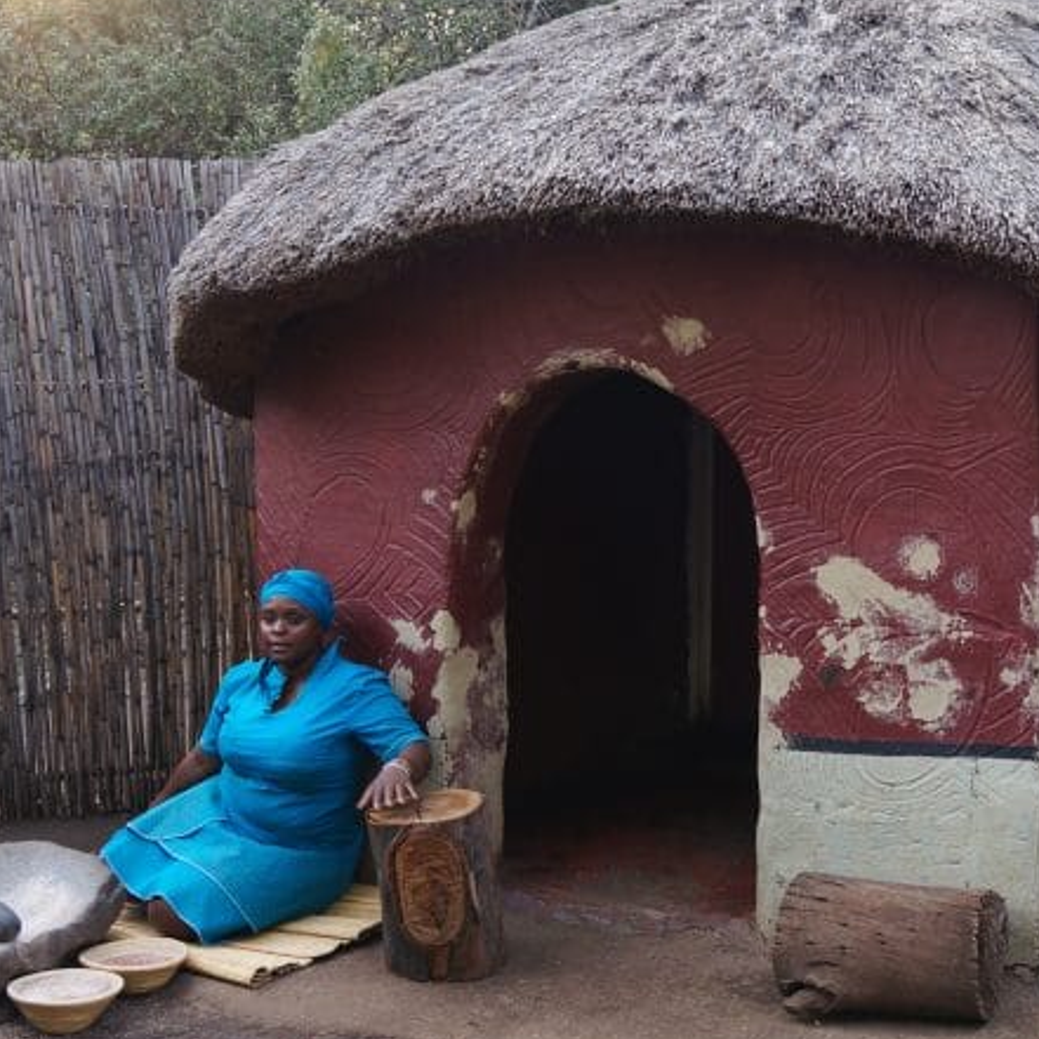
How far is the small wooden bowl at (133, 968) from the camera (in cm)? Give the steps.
Endpoints: (78, 962), (186, 962)
True span ≈ 26.5 cm
Span in the image = 186 − 78 = 108 px
Focal length ≈ 1620 px
Depth = focal length × true span / span in the image = 1620 × 26.5 / 108 = 397.5 cm
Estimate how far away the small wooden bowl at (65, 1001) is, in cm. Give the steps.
Endpoints: (8, 1001), (123, 982)
True span ≈ 26.9 cm
Span in the image = √((123 − 8)² + (1001 − 982)²) = 117 px
Depth = focal length × true span / span in the image = 1620 × 26.9 / 117 = 372.5 cm
